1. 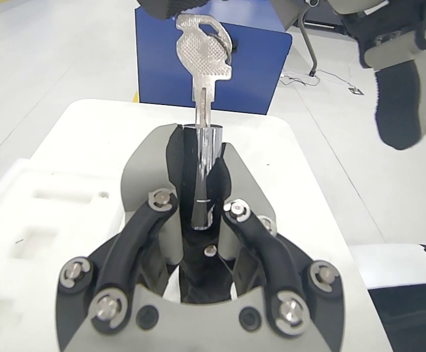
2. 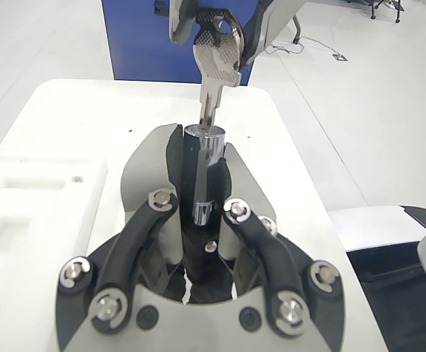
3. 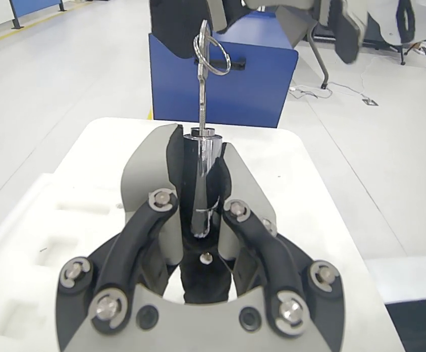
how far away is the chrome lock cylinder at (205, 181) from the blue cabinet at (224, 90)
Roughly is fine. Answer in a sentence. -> The blue cabinet at (224, 90) and the chrome lock cylinder at (205, 181) sit about 63 centimeters from each other.
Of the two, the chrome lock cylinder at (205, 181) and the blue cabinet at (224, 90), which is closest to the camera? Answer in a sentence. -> For the chrome lock cylinder at (205, 181) versus the blue cabinet at (224, 90), closer to the camera is the chrome lock cylinder.
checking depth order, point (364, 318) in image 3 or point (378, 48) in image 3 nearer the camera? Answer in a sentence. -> Looking at point (364, 318) in image 3 and point (378, 48) in image 3, the camera sits closer to point (364, 318) in image 3.
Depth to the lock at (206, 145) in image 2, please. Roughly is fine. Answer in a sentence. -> The distance from the camera to the lock at (206, 145) in image 2 comes out to 11 centimeters.
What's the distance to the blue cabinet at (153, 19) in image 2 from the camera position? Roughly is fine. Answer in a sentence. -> The depth of the blue cabinet at (153, 19) in image 2 is 55 centimeters.
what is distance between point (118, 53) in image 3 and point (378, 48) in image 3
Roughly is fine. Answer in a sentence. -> Measured in 3D, the distance from point (118, 53) in image 3 to point (378, 48) in image 3 is 445 centimeters.
